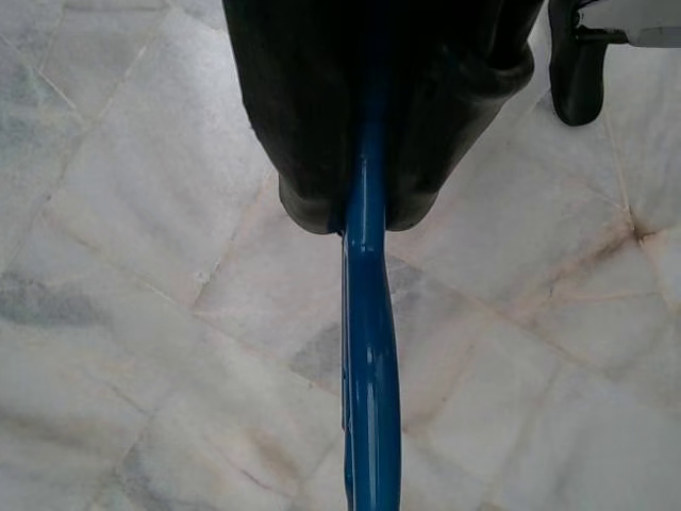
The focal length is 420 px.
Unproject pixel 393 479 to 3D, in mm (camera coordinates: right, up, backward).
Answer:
(8, -34, -66)

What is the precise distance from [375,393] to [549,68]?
68.9 cm

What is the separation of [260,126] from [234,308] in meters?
0.638

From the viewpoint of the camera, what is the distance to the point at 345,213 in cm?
7.7

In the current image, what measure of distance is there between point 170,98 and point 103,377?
0.459 meters

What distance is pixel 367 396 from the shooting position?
6.8 centimetres

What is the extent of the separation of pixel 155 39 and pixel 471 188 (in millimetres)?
520

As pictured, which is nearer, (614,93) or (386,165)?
(386,165)

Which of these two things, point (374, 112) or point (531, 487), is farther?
point (531, 487)

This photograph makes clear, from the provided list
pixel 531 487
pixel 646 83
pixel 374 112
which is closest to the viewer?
pixel 374 112

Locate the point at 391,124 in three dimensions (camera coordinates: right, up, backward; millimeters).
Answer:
(8, 22, -68)

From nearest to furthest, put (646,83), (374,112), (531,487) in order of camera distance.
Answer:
(374,112) → (646,83) → (531,487)

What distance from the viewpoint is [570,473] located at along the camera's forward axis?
0.715 metres

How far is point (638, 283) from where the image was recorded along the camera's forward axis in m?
0.670

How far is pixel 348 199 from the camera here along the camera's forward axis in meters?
0.075

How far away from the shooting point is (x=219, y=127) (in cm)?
64.3

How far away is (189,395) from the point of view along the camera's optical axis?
2.293ft

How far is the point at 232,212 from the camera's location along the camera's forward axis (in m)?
0.658

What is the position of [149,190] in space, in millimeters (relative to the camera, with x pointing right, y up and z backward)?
(-296, 109, -659)

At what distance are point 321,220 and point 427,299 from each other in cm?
60.4

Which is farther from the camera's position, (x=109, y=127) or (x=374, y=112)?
(x=109, y=127)

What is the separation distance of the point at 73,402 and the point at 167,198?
37.9cm

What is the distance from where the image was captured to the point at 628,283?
670 millimetres
